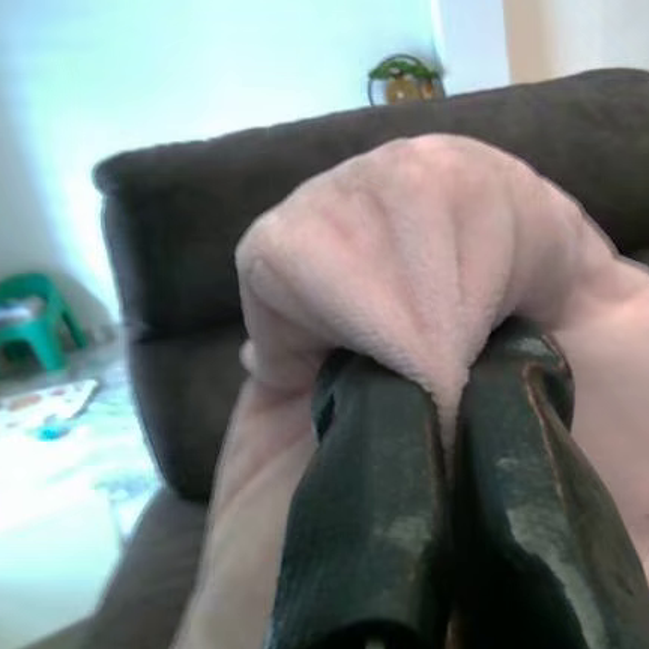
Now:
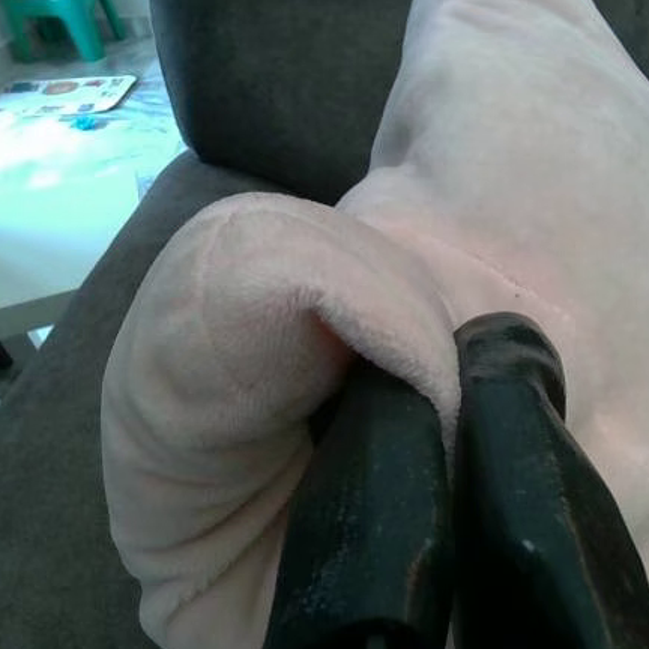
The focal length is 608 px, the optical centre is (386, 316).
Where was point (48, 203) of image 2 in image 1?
[23, 539]
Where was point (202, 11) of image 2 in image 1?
[175, 382]
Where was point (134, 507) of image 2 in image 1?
out of view
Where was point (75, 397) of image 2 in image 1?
out of view
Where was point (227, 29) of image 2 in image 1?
[197, 393]
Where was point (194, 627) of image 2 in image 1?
out of view
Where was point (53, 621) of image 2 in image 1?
out of view
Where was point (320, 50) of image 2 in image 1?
hidden
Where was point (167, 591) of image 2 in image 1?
out of view
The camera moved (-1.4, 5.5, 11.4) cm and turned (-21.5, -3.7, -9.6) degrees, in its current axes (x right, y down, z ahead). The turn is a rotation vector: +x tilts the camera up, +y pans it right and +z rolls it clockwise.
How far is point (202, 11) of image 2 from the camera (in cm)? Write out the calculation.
Same point in image 1: (175, 382)
Lens distortion: small
With the camera's turn undone = (175, 382) rotated by (21.5, 3.7, 9.6) degrees = (222, 117)
Parallax in y = 117 - 11 = 106 px
Pixels from centre = 117 - 316 = -199 px
Depth = (focal length * move down - pixels from centre * move ahead) / parallax = (608 * 5.5 - (-199) * 11.4) / 106 = (3344 - (-2268.6)) / 106 = 5612.6 / 106 = 52.9 cm
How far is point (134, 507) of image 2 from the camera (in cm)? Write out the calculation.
Same point in image 1: out of view, so can't triangulate
Estimated depth ≈ 10.6 cm
